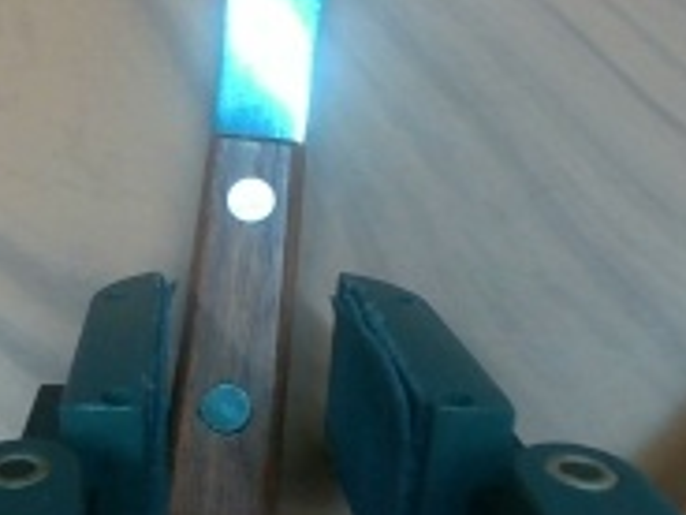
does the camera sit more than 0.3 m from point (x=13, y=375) No.
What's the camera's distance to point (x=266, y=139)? 0.097 m.
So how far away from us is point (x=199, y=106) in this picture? 0.118 m.
